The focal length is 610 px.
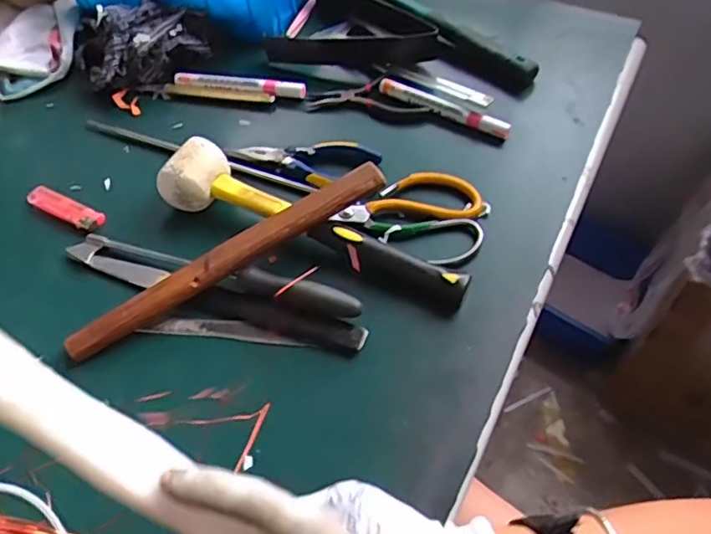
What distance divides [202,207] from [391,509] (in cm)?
32.1

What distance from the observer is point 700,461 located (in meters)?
1.219

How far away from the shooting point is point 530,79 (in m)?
0.629

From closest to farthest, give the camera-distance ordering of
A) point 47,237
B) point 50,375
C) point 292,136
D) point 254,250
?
point 50,375 → point 254,250 → point 47,237 → point 292,136

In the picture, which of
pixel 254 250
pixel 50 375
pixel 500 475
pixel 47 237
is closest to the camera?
pixel 50 375

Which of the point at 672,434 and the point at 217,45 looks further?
the point at 672,434

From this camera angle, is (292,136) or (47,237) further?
(292,136)

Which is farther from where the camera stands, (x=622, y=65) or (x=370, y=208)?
(x=622, y=65)

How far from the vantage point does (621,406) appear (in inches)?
49.15

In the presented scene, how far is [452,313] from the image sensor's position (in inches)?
18.93

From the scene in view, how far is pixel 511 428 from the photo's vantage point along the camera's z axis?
4.028ft

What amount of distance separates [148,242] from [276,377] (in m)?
0.181

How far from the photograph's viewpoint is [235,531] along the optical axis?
293 millimetres

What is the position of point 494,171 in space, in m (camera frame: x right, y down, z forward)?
(0.133, -0.092, 0.582)

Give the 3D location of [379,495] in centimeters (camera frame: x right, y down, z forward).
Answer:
(1.3, 12.7, 33.8)

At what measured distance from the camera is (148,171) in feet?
1.931

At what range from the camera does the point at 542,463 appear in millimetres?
1180

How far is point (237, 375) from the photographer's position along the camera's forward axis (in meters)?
0.462

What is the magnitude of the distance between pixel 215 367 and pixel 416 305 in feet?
0.537

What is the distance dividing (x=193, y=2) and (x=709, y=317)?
84.9 centimetres

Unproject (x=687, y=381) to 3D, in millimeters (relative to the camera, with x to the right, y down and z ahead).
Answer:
(598, 205, 1094)

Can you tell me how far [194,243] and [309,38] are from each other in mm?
307

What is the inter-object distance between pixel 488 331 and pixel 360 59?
36.3 cm
